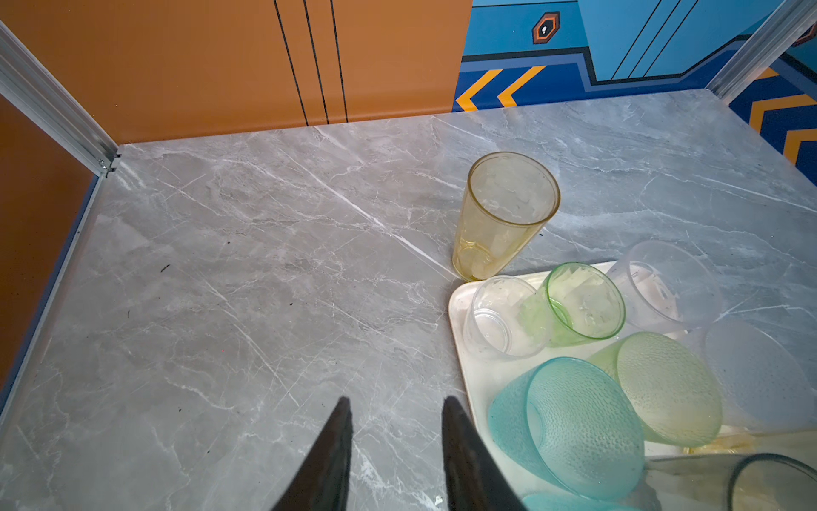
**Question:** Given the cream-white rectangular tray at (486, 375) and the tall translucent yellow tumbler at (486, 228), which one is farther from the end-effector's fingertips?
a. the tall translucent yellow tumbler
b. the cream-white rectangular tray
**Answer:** b

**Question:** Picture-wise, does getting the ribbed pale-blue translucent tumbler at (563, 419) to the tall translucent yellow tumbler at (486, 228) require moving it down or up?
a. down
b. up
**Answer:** b

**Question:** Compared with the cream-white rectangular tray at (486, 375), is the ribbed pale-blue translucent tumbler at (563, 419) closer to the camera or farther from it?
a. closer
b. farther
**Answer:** a

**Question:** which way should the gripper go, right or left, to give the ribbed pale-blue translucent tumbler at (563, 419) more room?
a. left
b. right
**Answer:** a

